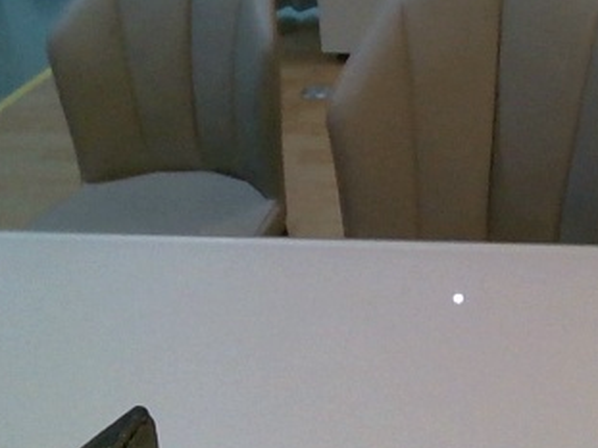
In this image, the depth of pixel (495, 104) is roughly 1.014 m.
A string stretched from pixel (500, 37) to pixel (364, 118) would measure 0.213 m.
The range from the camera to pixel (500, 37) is 1.000 m.
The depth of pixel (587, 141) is 0.974 m.
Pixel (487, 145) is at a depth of 1.024 m.
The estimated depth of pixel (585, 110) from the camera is 0.973 m.
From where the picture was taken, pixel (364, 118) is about 0.990 m away.
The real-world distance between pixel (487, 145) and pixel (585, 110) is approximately 0.137 m.
